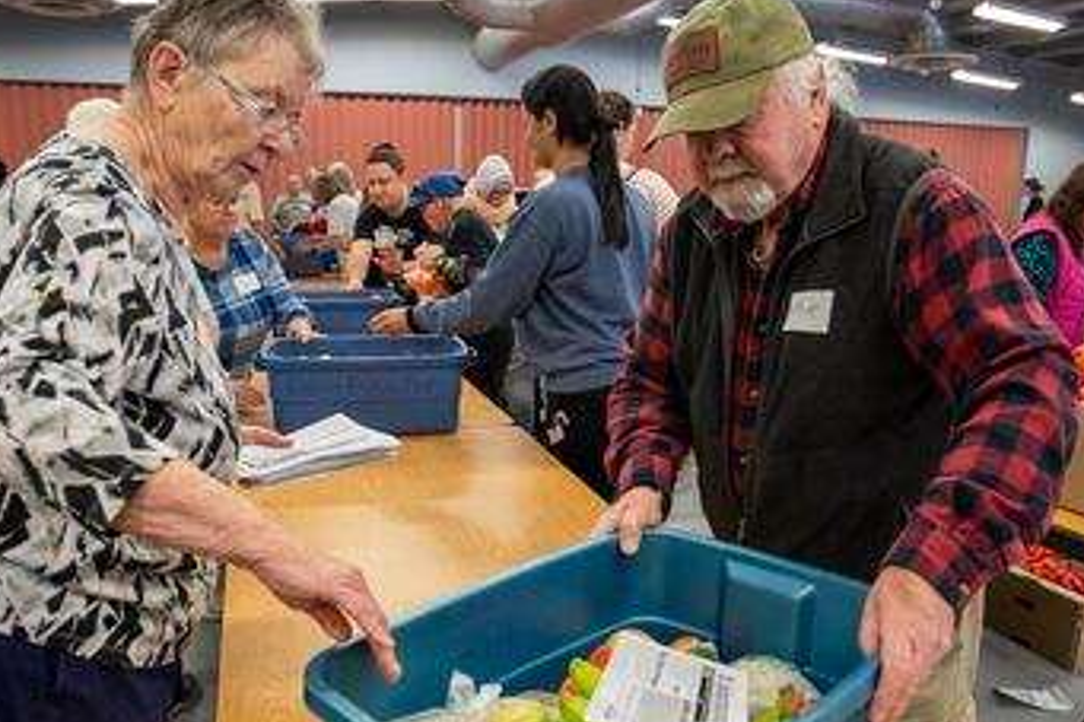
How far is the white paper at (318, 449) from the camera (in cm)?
227.3
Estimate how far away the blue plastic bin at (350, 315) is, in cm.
366.4
